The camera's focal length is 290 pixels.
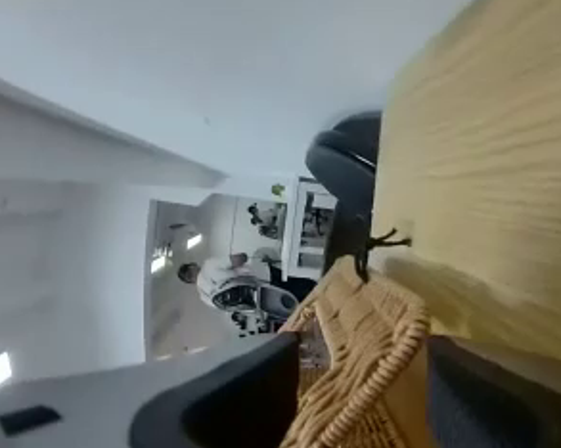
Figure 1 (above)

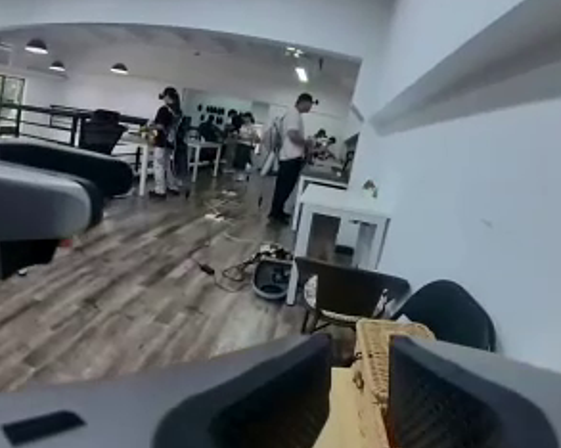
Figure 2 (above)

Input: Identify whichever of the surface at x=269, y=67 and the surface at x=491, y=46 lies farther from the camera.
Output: The more distant is the surface at x=269, y=67.
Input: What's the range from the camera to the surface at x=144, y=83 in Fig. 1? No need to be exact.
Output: The camera is 0.37 meters from the surface at x=144, y=83 in Fig. 1.
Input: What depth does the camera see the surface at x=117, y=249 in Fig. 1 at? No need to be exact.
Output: Somewhere near 2.92 meters.
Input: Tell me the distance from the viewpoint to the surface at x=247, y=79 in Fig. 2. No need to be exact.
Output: I'd estimate 4.98 meters.
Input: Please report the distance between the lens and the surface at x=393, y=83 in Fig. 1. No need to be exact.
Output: The camera is 0.22 meters from the surface at x=393, y=83 in Fig. 1.
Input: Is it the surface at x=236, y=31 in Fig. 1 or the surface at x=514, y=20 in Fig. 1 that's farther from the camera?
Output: The surface at x=236, y=31 in Fig. 1.
